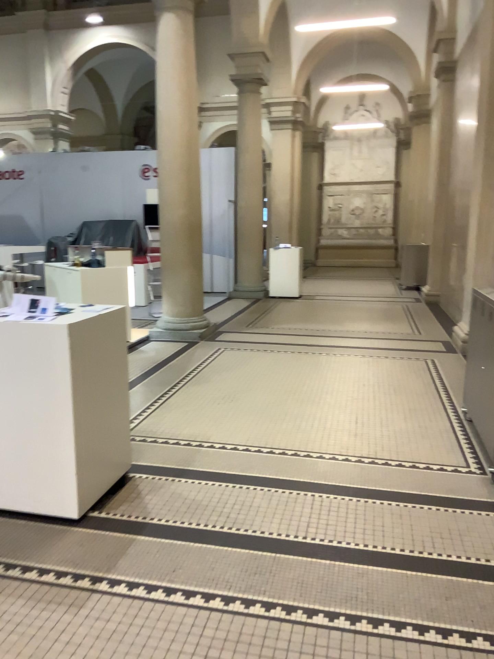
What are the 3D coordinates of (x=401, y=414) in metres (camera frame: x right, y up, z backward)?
(1.18, -0.70, -4.15)

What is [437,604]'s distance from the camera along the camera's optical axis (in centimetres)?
209

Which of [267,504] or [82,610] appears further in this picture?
[267,504]

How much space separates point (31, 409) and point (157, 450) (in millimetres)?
1053

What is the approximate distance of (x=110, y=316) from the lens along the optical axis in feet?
9.27

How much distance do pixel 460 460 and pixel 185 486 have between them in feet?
5.51

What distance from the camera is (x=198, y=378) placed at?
16.4 feet

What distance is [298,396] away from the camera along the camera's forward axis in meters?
4.57

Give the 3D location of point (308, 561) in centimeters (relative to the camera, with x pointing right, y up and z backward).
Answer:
(27, -103, -236)

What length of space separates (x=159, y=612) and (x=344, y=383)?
3129 millimetres

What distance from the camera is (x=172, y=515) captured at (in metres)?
2.73

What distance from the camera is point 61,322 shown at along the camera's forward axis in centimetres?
256

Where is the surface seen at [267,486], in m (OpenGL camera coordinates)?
(0.12, -0.92, -3.05)

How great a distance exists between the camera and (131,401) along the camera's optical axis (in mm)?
4363

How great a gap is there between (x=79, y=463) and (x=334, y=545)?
126 centimetres

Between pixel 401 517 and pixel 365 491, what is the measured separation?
0.98 ft

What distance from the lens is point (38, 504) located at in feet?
9.06

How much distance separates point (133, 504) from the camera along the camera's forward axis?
2.82m

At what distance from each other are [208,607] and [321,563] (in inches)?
21.3
